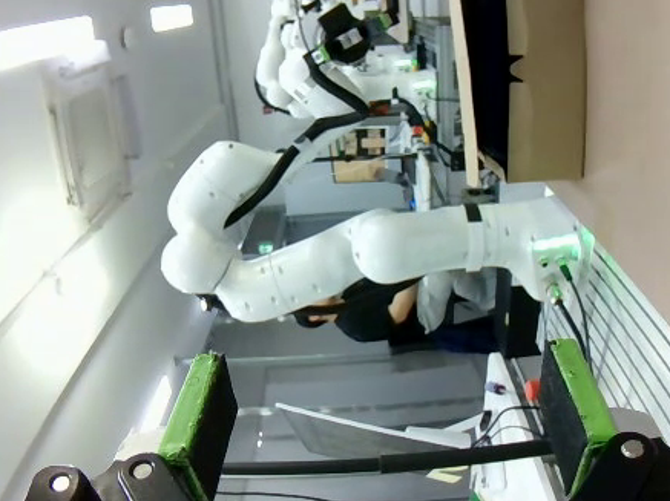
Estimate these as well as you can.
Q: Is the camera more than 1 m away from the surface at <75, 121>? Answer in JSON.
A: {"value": true}
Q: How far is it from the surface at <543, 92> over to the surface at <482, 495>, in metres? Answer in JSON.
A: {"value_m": 1.15}
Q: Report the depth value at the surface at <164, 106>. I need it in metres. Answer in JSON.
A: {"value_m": 3.66}
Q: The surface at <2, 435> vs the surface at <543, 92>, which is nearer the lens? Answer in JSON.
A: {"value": "surface at <543, 92>"}
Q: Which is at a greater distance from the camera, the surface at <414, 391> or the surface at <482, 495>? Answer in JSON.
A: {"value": "surface at <414, 391>"}
